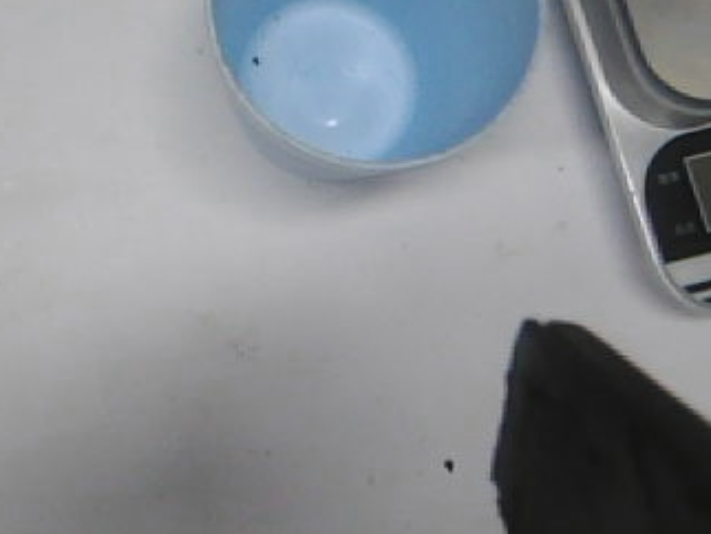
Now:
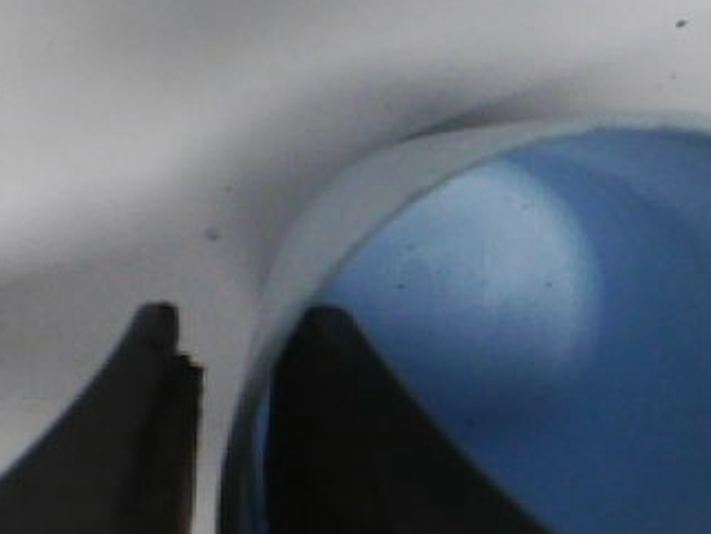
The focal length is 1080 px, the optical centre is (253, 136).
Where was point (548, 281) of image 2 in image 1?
[388, 72]
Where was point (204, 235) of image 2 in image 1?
[194, 52]
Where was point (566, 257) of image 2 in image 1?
[398, 62]
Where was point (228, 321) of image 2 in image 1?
[209, 99]
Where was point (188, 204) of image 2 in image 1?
[185, 35]
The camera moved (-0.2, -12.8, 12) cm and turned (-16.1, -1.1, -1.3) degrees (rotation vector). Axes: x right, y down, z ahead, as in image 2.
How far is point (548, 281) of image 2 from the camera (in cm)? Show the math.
Match in image 1: (388, 72)
Lens distortion: small
Without the rotation = (388, 72) rotated by (16.1, 1.1, 1.3) degrees = (423, -243)
Shift in y = -243 - 281 = -524 px
Pixels from centre = -243 - 136 = -379 px
Depth = (focal length * move down - pixels from centre * move ahead) / shift = (1080 * (-12.8) - (-379) * 12) / (-524) = (-13824 - (-4548)) / (-524) = -9276 / (-524) = 17.7 cm
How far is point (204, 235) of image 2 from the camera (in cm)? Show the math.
Match in image 1: (194, 52)
Lens distortion: small
Without the rotation = (194, 52) rotated by (16.1, 1.1, 1.3) degrees = (217, -270)
Shift in y = -270 - 235 = -505 px
Pixels from centre = -270 - 136 = -406 px
Depth = (focal length * move down - pixels from centre * move ahead) / shift = (1080 * (-12.8) - (-406) * 12) / (-505) = (-13824 - (-4872)) / (-505) = -8952 / (-505) = 17.7 cm
